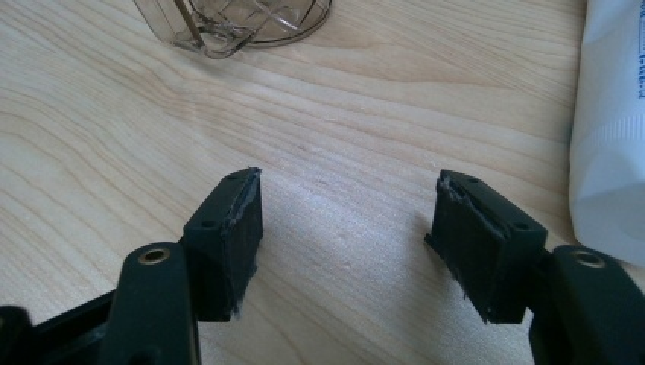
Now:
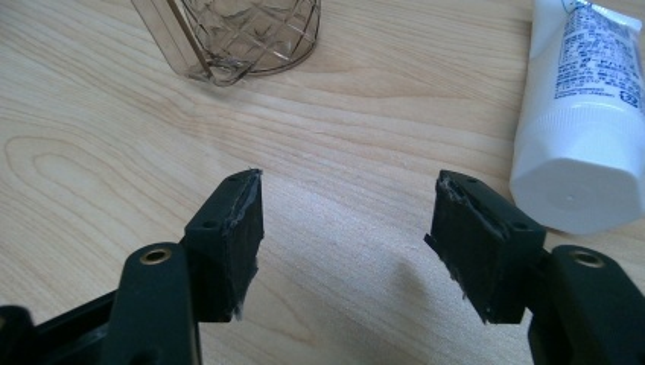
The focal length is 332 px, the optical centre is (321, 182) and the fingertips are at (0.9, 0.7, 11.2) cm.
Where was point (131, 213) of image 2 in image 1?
[100, 213]
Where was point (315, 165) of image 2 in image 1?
[326, 161]
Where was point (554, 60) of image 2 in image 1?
[630, 46]
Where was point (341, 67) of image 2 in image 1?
[358, 42]
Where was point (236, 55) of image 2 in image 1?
[234, 20]
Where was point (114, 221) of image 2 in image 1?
[79, 222]
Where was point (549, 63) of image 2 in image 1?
[621, 50]
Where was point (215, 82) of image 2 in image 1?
[206, 53]
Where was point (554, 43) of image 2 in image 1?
[624, 25]
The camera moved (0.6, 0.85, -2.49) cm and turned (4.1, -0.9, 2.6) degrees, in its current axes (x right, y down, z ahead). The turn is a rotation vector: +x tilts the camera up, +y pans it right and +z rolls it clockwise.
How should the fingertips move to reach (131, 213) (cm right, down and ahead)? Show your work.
Same point in image 1: (100, 213)
Lens distortion: small
With the camera's turn undone = (100, 213) rotated by (-4.1, 0.9, -2.6) degrees = (107, 247)
Shift in y = 247 - 213 = 34 px
Pixels from centre = 247 - 182 = 65 px
Depth = (focal length * move down - pixels from centre * move ahead) / shift = (332 * 0.85 - 65 * (-2.49)) / 34 = (282.2 - (-161.85)) / 34 = 444.05 / 34 = 13.1 cm
Right of the camera = (x - centre x) * depth / focal length = (131 - 321) * 13.1 / 332 = -7.5 cm
Down from the camera = (y - centre y) * depth / focal length = (213 - 182) * 13.1 / 332 = 1.2 cm
From the fingertips = (right, down, depth) - fingertips = (-7.5, 1.2, 13.1) - (0.9, 0.7, 11.2) = (-8.4, 0.5, 1.9) cm
Between the fingers? no
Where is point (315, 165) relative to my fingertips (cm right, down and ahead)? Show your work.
Same point in image 1: (326, 161)
Lens distortion: small
With the camera's turn undone = (326, 161) rotated by (-4.1, 0.9, -2.6) degrees = (331, 184)
Shift in y = 184 - 165 = 19 px
Pixels from centre = 184 - 182 = 2 px
Depth = (focal length * move down - pixels from centre * move ahead) / shift = (332 * 0.85 - 2 * (-2.49)) / 19 = (282.2 - (-4.98)) / 19 = 287.18 / 19 = 15.1 cm
Right of the camera = (x - centre x) * depth / focal length = (315 - 321) * 15.1 / 332 = -0.3 cm
Down from the camera = (y - centre y) * depth / focal length = (165 - 182) * 15.1 / 332 = -0.8 cm
From the fingertips = (right, down, depth) - fingertips = (-0.3, -0.8, 15.1) - (0.9, 0.7, 11.2) = (-1.2, -1.5, 3.9) cm
Between the fingers? no
